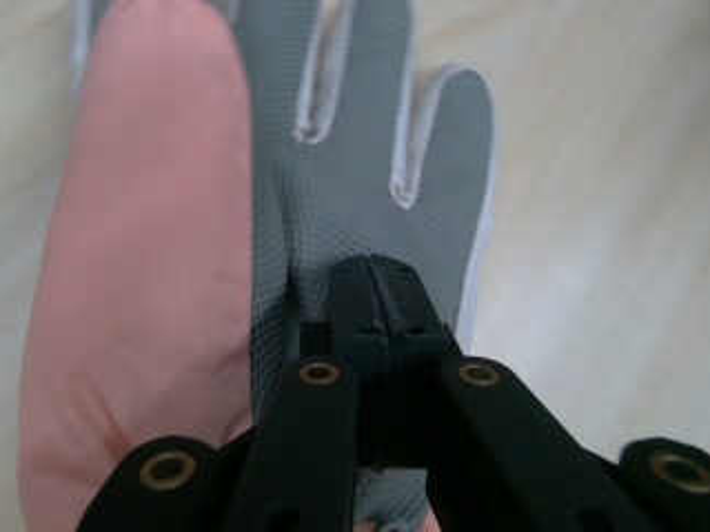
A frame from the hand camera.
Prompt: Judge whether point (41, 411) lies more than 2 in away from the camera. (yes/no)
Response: Yes

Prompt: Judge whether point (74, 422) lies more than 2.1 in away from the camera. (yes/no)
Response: Yes

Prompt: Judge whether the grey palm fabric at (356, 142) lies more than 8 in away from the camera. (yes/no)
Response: No

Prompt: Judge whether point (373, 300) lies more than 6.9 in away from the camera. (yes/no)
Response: No

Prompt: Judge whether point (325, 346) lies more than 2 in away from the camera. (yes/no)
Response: Yes

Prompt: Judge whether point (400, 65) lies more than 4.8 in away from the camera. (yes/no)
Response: Yes

